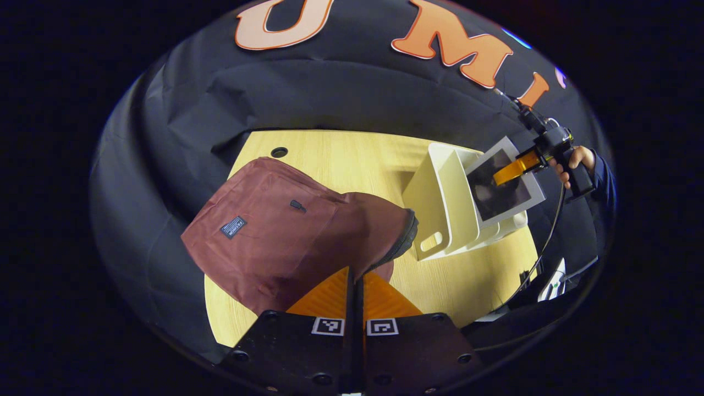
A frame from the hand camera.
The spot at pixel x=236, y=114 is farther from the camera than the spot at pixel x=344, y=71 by 3.1 in.
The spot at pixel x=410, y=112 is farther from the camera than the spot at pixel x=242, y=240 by 8.0 in.
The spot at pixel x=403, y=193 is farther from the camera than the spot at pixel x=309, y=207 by 5.4 in.
